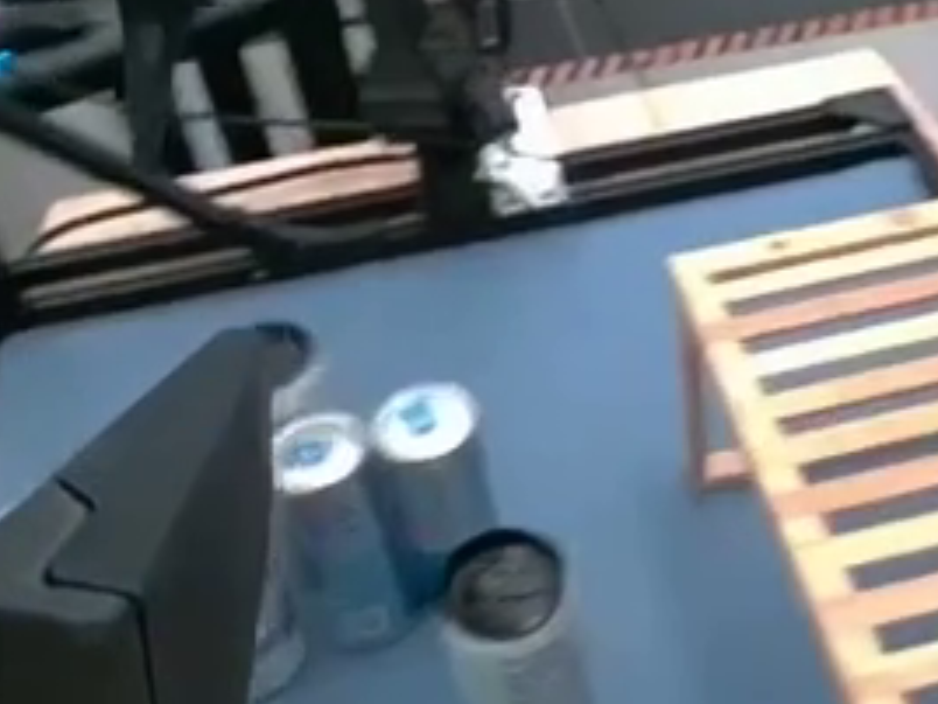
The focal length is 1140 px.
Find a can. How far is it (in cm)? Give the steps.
Pixel: (505, 632)
Edges: (461, 691), (584, 664)
Span in pixels = sqrt((584 - 461)^2 + (691 - 664)^2) = 126 px
True span: about 5.2 cm
Distance from the camera = focal length * true span / span in pixels = 1140 * 5.2 / 126 = 47.0 cm
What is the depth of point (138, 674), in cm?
6.6
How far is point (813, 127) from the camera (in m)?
0.967
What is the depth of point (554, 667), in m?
0.463
